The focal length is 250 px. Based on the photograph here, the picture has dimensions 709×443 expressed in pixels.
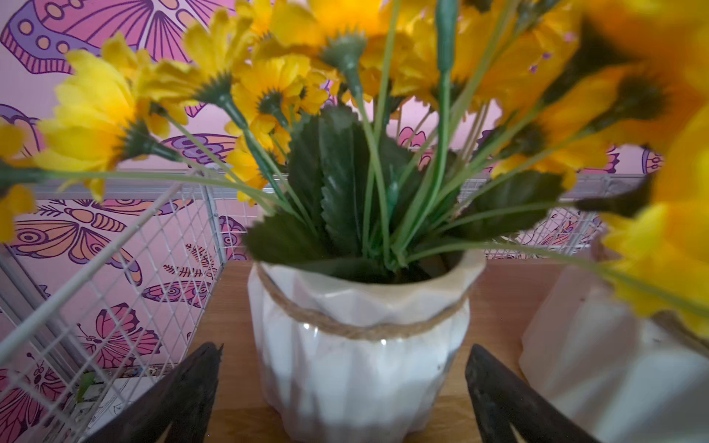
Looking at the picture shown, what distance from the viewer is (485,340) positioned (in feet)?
0.617

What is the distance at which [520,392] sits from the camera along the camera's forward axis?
0.234ft

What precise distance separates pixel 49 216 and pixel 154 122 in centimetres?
43.9

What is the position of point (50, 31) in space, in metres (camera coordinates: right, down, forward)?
(-0.314, -0.186, 0.265)

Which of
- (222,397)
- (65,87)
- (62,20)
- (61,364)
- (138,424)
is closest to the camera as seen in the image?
(138,424)

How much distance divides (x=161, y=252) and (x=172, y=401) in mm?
436

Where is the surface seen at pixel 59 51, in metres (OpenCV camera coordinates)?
(-0.312, -0.171, 0.272)

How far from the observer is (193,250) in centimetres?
42.1

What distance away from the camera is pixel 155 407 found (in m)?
0.063

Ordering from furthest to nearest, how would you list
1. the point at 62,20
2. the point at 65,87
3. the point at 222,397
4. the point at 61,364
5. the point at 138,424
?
the point at 61,364
the point at 62,20
the point at 222,397
the point at 65,87
the point at 138,424

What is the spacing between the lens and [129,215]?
37.2cm

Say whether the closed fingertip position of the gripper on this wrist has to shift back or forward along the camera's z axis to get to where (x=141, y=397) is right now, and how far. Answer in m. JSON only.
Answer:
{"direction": "back", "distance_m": 0.028}

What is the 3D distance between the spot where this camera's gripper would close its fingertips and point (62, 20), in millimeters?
423

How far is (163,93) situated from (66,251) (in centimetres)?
49.1

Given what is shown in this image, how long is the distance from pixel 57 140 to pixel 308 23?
0.089m

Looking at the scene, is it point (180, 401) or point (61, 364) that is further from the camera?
point (61, 364)

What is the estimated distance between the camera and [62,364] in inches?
18.77

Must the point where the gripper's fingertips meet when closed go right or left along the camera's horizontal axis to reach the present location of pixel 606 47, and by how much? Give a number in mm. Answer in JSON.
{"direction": "right", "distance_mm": 72}

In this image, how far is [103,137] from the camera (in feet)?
0.284

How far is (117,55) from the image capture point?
0.085 m

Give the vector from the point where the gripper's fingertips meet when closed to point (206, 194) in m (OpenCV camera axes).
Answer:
(-0.206, -0.082, 0.280)

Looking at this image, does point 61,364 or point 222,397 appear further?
point 61,364

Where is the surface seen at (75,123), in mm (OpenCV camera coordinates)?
(-89, -29, 83)

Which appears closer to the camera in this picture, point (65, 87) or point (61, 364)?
point (65, 87)

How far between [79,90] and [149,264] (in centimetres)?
43.9

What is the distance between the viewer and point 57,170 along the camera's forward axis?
0.276 ft

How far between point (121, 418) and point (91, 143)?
0.081 metres
